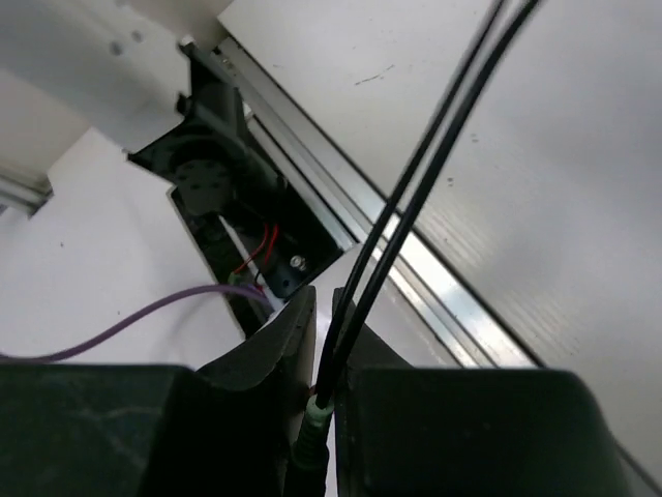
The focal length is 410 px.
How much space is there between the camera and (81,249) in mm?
475

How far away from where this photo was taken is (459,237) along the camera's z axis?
0.308 m

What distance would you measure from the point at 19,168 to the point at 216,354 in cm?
40.9

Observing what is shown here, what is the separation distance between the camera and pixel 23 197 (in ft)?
1.735

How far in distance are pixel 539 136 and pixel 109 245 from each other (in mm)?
448

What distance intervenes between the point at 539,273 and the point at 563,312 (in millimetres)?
29

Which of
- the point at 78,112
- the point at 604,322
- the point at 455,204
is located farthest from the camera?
the point at 455,204

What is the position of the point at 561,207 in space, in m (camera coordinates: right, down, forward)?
(0.157, -0.027, 0.286)

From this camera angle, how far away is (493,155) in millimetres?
319

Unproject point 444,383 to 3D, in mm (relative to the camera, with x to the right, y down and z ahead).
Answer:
(8, 11, 33)

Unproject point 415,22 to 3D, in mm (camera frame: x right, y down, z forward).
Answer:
(74, -219, 395)

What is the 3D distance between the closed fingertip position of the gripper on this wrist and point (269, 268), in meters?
0.214

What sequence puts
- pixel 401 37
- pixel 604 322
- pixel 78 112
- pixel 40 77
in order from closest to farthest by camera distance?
pixel 40 77 < pixel 78 112 < pixel 604 322 < pixel 401 37

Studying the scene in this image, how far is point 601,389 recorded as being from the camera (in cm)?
24.3

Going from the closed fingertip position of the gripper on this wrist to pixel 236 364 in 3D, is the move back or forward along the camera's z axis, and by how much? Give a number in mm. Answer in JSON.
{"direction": "back", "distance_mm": 71}

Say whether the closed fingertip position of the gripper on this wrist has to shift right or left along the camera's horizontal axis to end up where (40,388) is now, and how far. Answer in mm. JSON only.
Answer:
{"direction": "left", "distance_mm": 18}

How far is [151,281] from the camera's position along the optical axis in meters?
0.414

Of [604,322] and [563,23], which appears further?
[563,23]

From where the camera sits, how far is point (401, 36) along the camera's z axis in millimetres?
396

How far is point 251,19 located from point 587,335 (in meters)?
0.494

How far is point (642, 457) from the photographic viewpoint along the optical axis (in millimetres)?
226

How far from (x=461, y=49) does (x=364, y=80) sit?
9.3 cm

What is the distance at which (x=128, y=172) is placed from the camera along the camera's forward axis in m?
0.485

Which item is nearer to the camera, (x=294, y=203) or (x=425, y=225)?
(x=425, y=225)

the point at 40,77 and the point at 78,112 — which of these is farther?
the point at 78,112

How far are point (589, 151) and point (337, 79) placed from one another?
240mm

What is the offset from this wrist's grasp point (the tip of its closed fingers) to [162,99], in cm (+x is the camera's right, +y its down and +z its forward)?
(-9.5, -10.2, 7.9)
